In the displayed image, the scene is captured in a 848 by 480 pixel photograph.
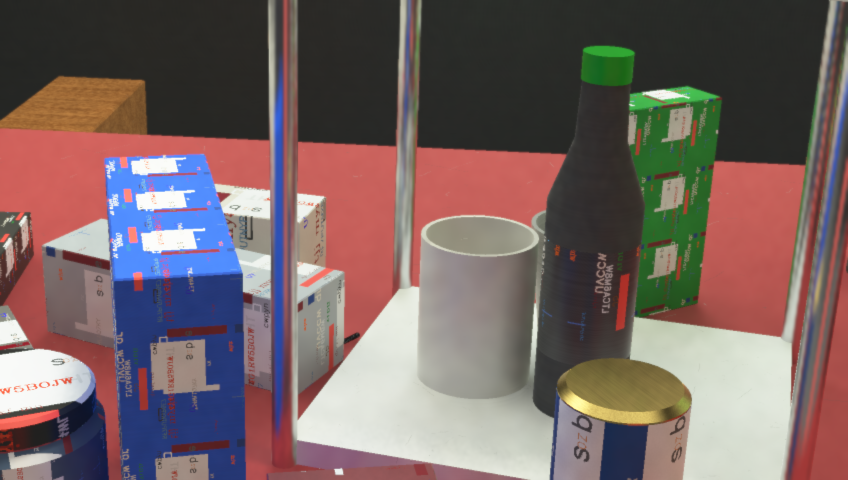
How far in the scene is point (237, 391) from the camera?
1.883 feet

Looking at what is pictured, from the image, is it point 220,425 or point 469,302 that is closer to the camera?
point 220,425

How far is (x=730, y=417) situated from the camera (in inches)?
32.83

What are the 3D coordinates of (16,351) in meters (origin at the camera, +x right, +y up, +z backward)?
(-0.199, -0.054, -0.635)

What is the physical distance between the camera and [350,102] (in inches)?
139.66

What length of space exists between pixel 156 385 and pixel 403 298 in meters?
0.445

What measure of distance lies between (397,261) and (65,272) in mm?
248

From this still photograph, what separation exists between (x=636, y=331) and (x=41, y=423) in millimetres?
499

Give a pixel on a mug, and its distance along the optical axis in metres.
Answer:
[476,306], 0.822 metres

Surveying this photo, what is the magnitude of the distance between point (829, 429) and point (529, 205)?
0.466 meters

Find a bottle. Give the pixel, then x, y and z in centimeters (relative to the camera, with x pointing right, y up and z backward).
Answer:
(591, 232), at (10.0, 0.4, -77.4)

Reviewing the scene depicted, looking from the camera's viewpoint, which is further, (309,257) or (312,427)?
(309,257)

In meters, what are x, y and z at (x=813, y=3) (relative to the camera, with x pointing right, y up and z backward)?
(1.021, 0.620, -3.414)

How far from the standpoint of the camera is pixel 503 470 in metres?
0.762

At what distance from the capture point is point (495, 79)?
3.512 m

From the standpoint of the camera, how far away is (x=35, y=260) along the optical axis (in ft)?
3.568

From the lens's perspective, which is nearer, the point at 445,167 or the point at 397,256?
the point at 397,256

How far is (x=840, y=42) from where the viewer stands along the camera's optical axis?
86.7 cm

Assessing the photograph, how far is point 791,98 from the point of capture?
350.5cm
